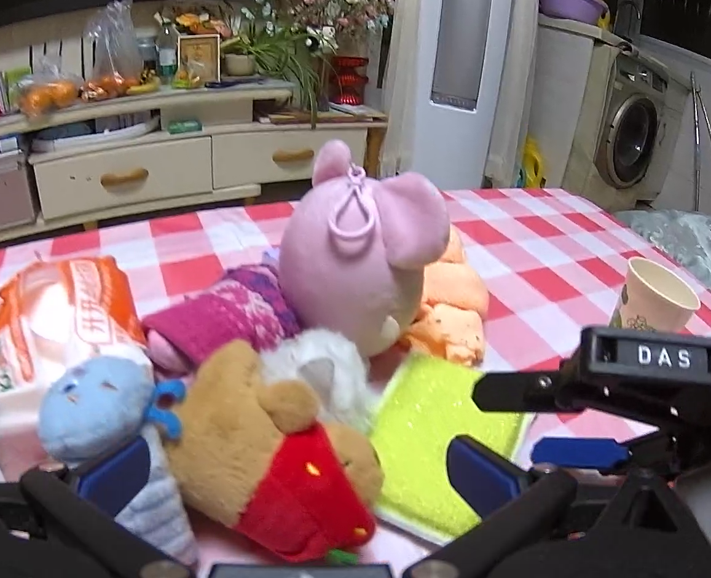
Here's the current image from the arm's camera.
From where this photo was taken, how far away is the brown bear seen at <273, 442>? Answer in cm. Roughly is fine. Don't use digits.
Sixteen centimetres.
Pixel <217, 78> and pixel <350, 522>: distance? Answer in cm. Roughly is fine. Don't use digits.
One hundred thirty-four centimetres.
